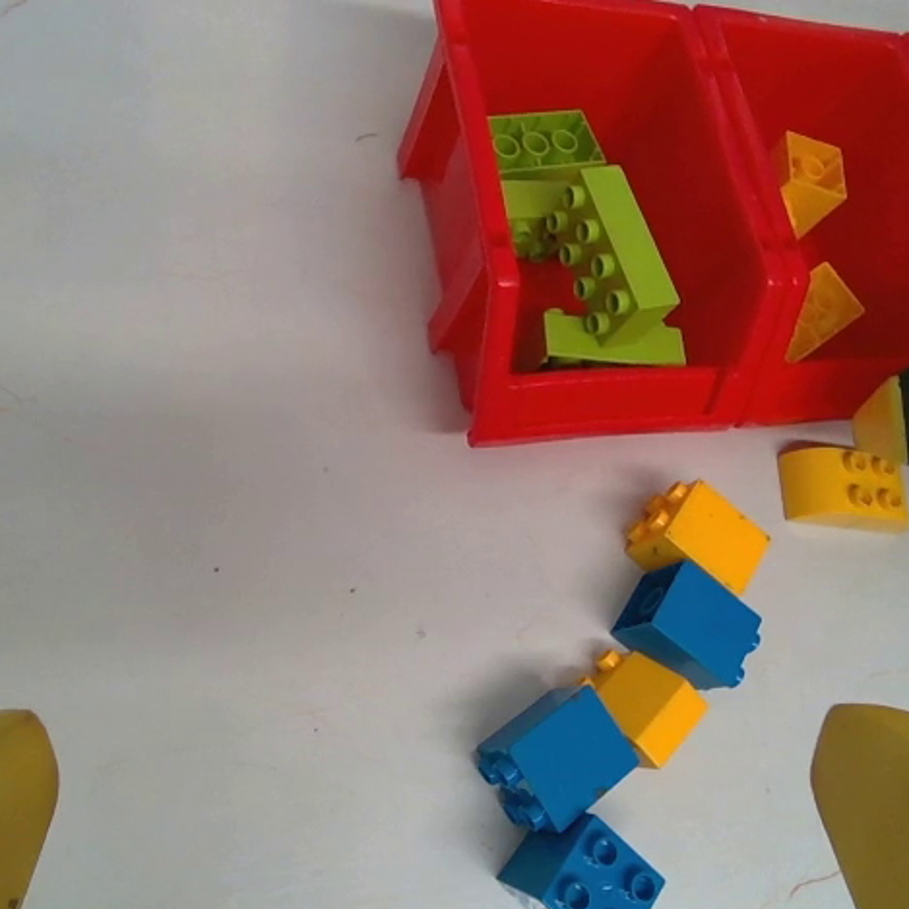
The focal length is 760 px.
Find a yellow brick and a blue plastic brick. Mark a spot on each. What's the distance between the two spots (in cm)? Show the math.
Yellow brick: pixel (692, 524), depth: about 29.6 cm
Blue plastic brick: pixel (563, 751), depth: about 25.3 cm
Difference across the image: about 9.3 cm
Depth difference = 29.6 - 25.3 = 4.3 cm
Total distance = sqrt(difference across the image^2 + depth difference^2) = sqrt(9.3^2 + 4.3^2) = 10.2 cm
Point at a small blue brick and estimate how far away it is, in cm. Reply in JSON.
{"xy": [580, 877], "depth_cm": 23.4}
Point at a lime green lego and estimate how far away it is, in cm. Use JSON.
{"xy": [541, 146], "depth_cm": 34.0}
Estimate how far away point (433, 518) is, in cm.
30.2
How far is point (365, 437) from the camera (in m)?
0.306
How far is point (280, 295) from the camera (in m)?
0.317
